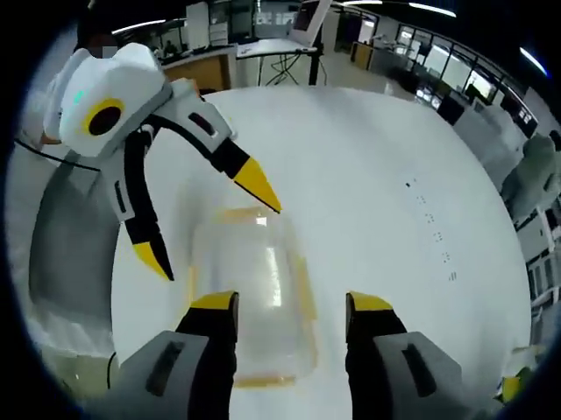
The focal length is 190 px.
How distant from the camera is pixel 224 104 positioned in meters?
0.465

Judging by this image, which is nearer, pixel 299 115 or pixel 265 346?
pixel 265 346

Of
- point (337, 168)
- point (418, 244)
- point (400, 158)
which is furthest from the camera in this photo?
point (400, 158)

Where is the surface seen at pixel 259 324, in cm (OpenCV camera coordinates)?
(-3.6, 13.6, 19.8)

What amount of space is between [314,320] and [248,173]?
0.189m

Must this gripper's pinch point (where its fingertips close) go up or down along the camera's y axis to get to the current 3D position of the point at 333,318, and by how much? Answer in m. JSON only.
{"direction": "down", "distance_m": 0.078}

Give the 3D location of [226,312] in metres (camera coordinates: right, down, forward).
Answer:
(-0.031, 0.050, 0.081)

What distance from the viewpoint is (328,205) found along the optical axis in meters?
0.291

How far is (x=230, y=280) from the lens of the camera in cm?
22.5

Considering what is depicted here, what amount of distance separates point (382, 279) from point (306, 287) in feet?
0.369

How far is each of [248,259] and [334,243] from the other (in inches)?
4.81

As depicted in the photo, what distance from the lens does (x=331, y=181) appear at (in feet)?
1.041

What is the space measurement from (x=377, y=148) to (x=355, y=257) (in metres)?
0.279

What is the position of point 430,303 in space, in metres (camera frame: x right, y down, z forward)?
(0.228, 0.144, 0.206)

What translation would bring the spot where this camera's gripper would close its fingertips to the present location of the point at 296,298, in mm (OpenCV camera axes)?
(-1, 53, 90)

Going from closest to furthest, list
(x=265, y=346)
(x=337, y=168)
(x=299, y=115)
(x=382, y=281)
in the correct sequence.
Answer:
1. (x=265, y=346)
2. (x=382, y=281)
3. (x=337, y=168)
4. (x=299, y=115)

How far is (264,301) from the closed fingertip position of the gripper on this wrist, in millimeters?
110

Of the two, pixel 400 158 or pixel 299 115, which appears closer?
pixel 400 158

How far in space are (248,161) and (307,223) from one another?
6.64 inches

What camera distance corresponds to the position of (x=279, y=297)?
0.218 m

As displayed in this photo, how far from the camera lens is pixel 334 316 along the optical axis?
0.206m

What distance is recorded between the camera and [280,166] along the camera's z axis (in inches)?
12.98

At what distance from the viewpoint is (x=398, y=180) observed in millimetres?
333

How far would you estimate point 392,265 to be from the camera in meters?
0.242

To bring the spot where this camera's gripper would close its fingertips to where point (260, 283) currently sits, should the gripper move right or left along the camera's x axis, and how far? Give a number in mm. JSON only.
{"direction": "left", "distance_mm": 47}

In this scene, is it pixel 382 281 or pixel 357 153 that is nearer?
pixel 382 281

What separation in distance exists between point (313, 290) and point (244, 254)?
4.08 inches
